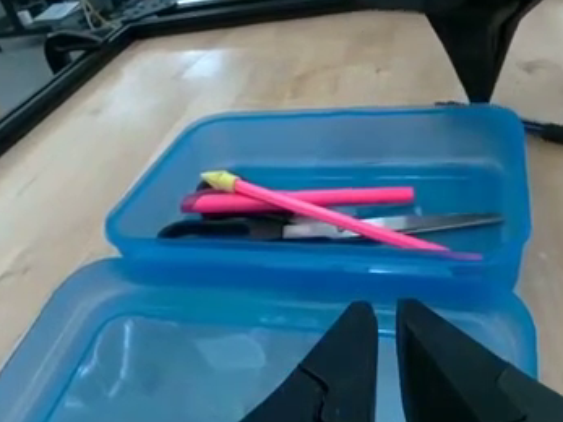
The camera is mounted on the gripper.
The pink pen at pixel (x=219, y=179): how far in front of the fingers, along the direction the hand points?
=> 21.0 centimeters.
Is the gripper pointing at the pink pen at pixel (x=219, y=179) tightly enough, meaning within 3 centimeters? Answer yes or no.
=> No.
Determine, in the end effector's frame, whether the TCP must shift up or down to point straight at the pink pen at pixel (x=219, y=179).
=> Move the gripper down.
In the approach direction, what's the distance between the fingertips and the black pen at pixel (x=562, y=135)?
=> Approximately 24.3 centimeters.
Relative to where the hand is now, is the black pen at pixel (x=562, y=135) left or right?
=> I'd say right.
